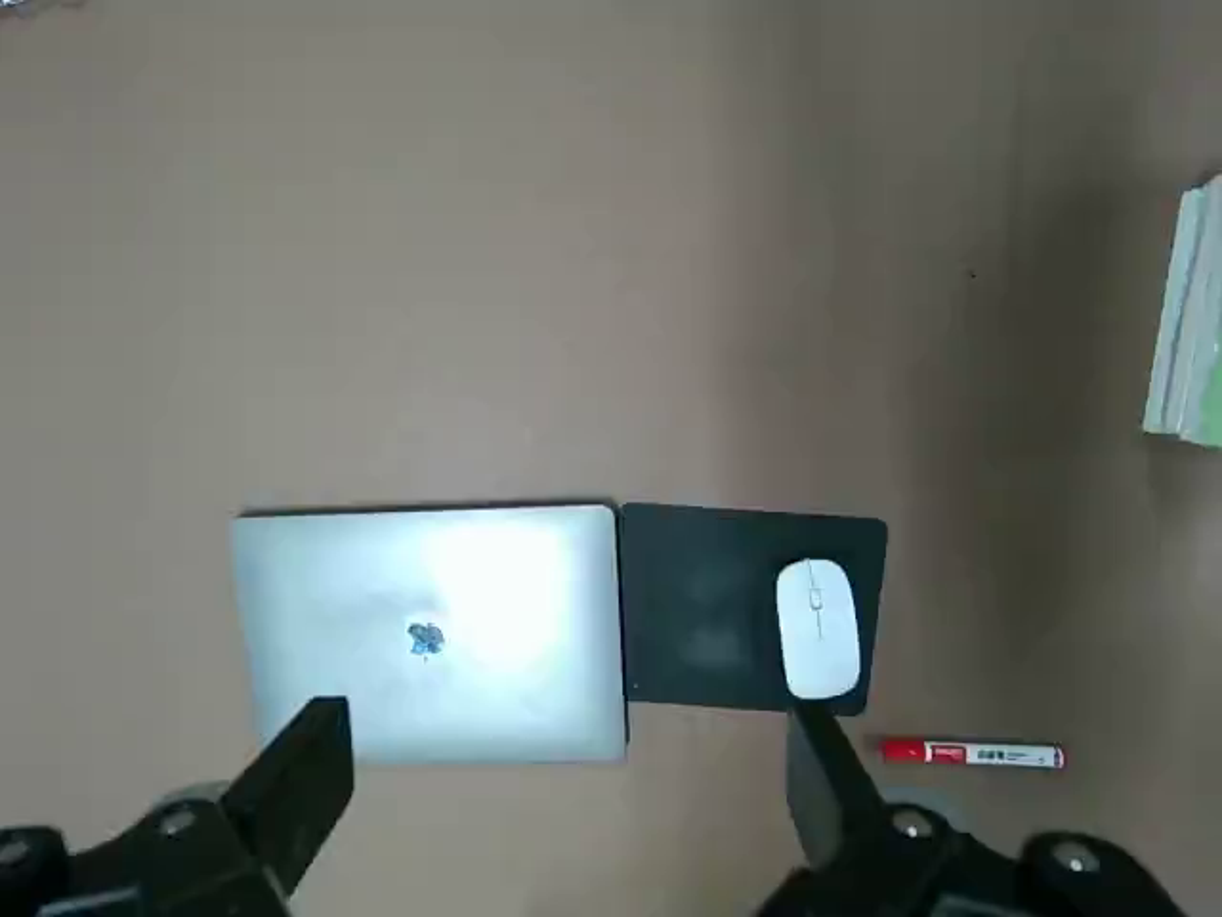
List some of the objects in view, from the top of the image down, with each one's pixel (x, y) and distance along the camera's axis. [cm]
1. white computer mouse: [816, 606]; 55.7 cm
2. black mouse pad: [701, 625]; 58.7 cm
3. silver laptop: [495, 633]; 58.5 cm
4. red marker: [894, 749]; 59.2 cm

